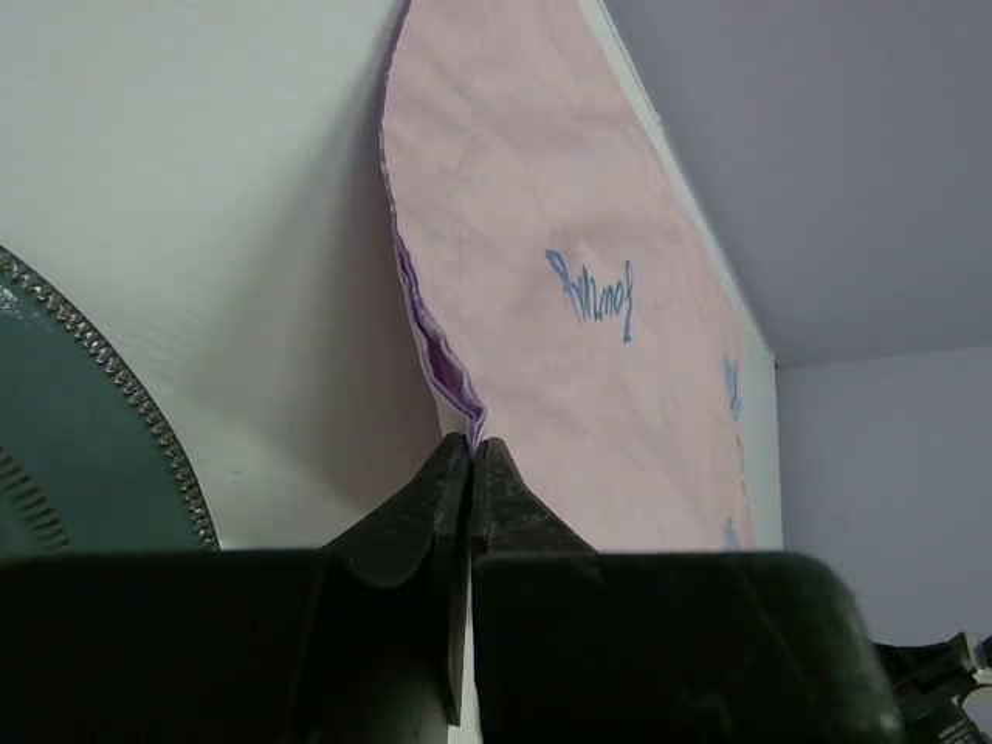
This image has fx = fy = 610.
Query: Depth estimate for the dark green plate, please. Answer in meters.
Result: 0.12
